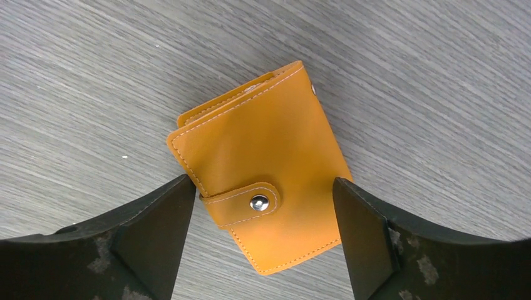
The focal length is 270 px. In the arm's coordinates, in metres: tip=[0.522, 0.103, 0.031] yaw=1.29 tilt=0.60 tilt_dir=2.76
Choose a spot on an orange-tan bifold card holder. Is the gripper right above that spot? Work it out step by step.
Orange-tan bifold card holder: pixel (253, 146)
Spot straight below the gripper: (261, 181)
Error right in the picture ≈ -0.005 m
Error up in the picture ≈ 0.024 m
Picture right, in the arm's axes = (cos(yaw), sin(yaw)) = (cos(1.29), sin(1.29)) = (0.277, 0.961)
Picture up, in the arm's axes = (-sin(yaw), cos(yaw)) = (-0.961, 0.277)
Move = error right * picture right + error up * picture up = -0.005 * (0.277, 0.961) + 0.024 * (-0.961, 0.277) = (-0.024, 0.002) m
New position = tip + move = (0.522, 0.103) + (-0.024, 0.002) = (0.498, 0.105) m
Distance to move = sqrt((-0.024)^2 + 0.002^2) = 0.024 m
Lined up (within 0.02 m)? 0.024 >= 0.02, so no
